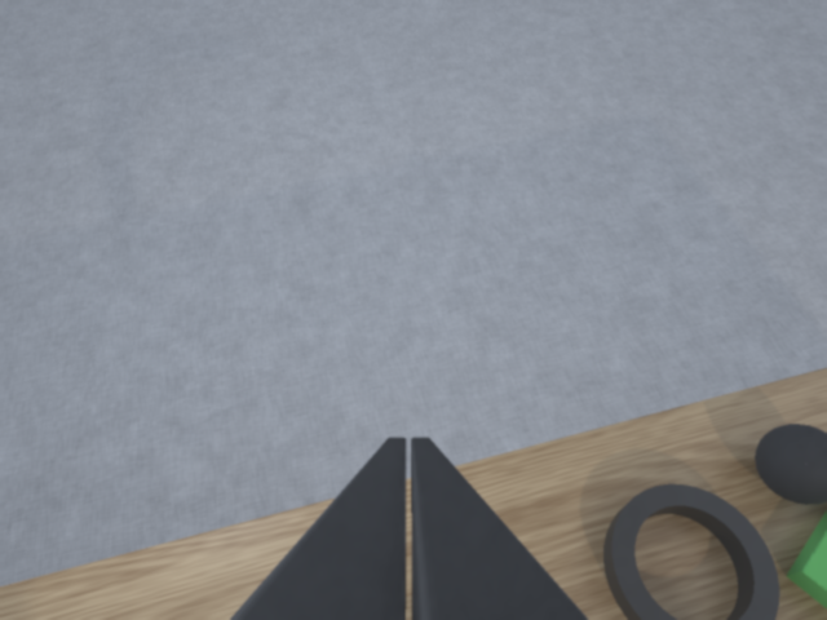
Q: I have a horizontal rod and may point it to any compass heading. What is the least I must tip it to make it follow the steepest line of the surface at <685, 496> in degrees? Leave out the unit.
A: 0
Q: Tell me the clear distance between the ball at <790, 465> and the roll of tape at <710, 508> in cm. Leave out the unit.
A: 3.3
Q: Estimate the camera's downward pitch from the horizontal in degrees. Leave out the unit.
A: 56
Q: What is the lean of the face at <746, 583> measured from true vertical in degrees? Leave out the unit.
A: 0
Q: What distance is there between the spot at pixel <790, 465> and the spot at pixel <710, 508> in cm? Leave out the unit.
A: 6.1
